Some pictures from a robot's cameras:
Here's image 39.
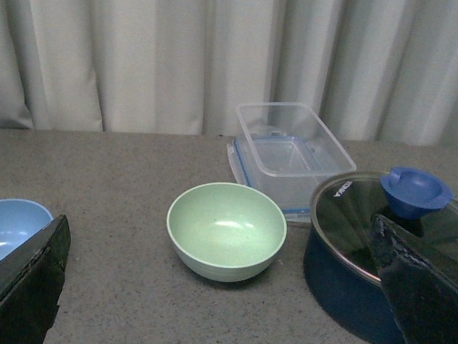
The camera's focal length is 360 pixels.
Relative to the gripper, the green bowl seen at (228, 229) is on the right.
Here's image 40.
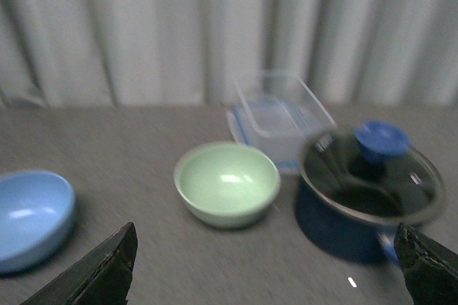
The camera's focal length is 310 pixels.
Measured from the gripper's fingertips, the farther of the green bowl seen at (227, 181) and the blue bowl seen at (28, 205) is the blue bowl.
